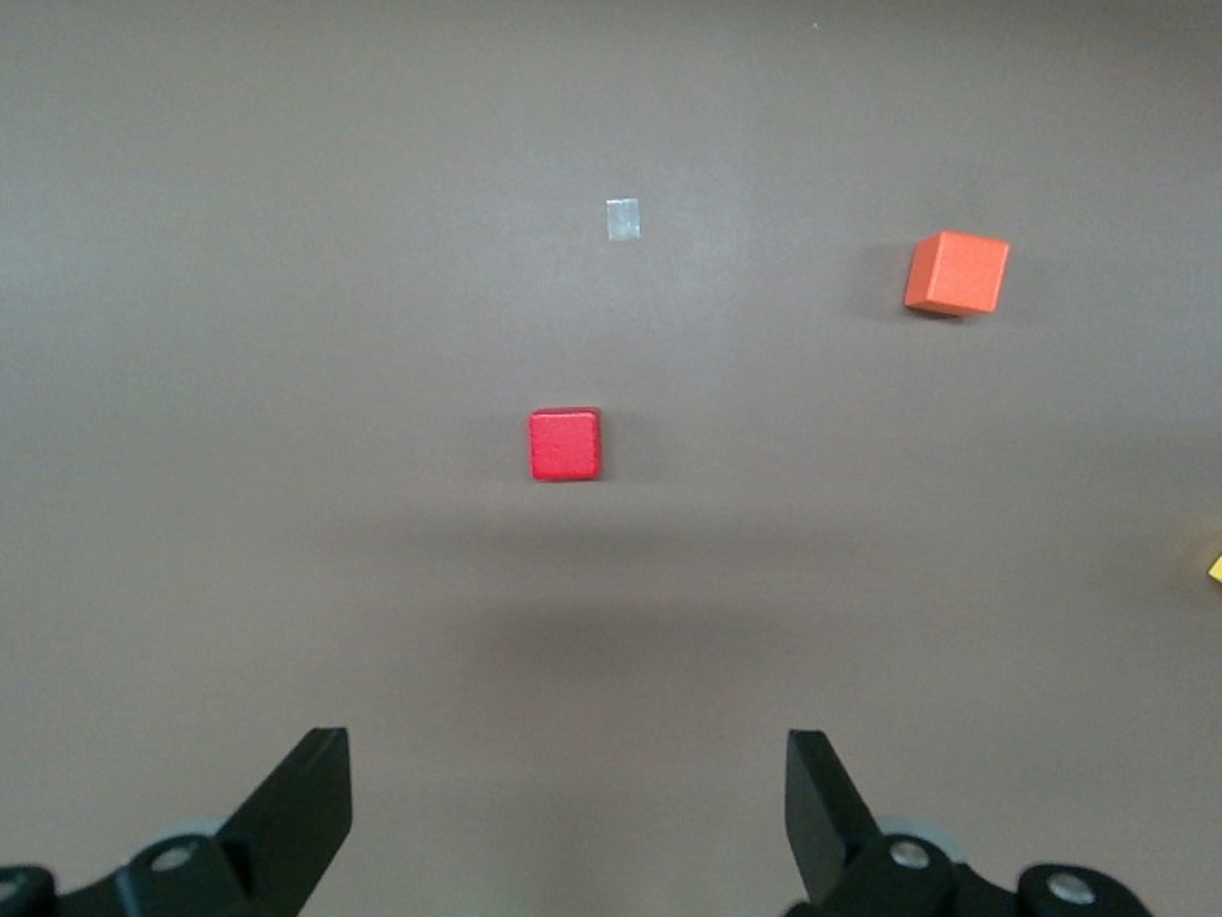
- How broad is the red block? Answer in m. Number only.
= 0.053
